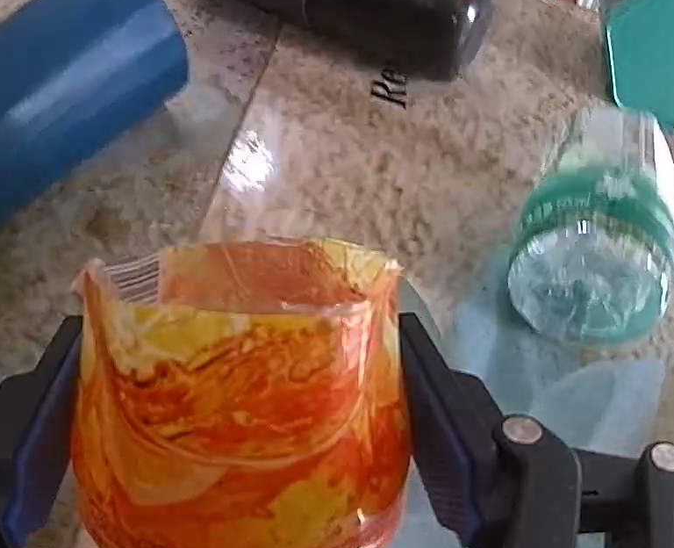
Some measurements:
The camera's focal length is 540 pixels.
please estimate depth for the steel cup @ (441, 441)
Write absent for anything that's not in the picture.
absent
is the spot at pixel (44, 286) more distant from the lens than the spot at pixel (103, 377)
yep
What's the camera depth reading for the orange plastic cup @ (243, 449)? Write absent for anything that's not in the picture.
Somewhere near 7.2 cm.
